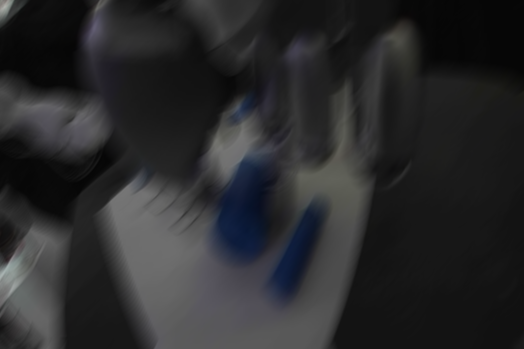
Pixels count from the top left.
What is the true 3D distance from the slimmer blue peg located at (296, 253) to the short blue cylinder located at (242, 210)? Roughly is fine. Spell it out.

Four centimetres

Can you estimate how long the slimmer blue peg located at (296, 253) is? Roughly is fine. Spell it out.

Five centimetres

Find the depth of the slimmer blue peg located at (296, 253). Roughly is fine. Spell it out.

Nine centimetres

